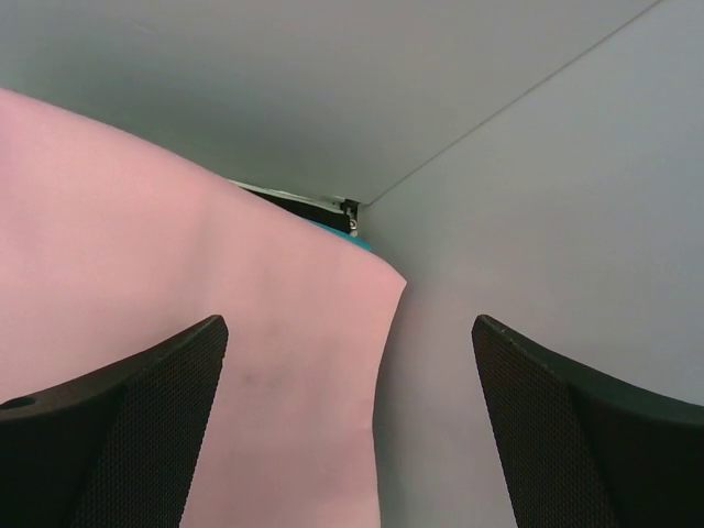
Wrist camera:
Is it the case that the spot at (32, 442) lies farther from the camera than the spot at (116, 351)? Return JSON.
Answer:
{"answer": false}
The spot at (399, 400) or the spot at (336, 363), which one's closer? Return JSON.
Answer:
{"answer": "spot at (336, 363)"}
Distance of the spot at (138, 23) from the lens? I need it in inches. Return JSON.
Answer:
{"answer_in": 8.3}
